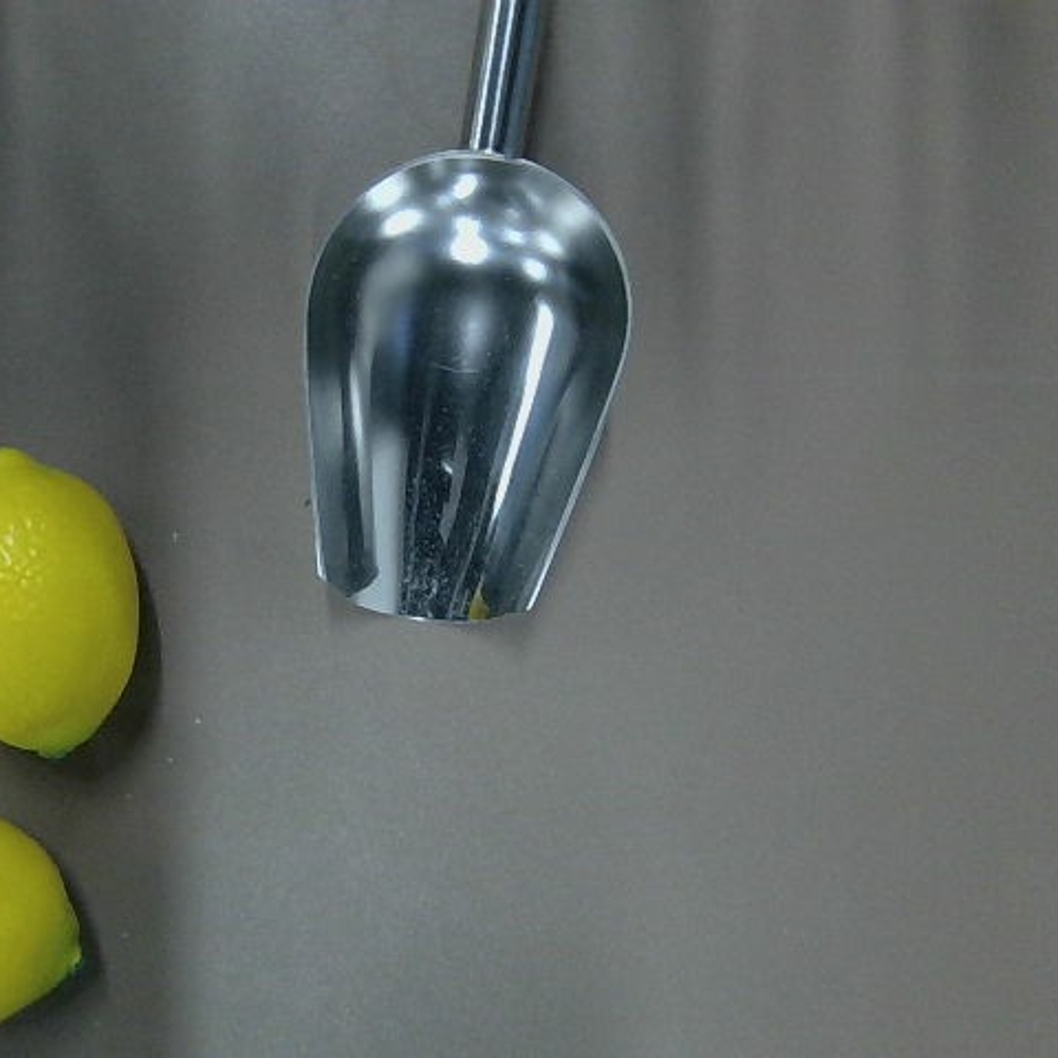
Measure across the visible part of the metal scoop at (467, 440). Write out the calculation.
Actual size ≈ 15.6 cm
Edge pixels: (467, 115), (467, 620)
Apparent size = 620 - 115 = 505 px
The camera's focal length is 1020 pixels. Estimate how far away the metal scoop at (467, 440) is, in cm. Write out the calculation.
Distance = focal length · actual size / apparent size = 1020 · 15.6 / 505 = 31.5 cm
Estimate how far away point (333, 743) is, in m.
0.35
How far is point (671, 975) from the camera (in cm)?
35.8
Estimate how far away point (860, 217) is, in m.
0.34
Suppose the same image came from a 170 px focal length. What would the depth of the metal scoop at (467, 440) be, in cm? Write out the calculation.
Distance = focal length · actual size / apparent size = 170 · 15.6 / 505 = 5.3 cm
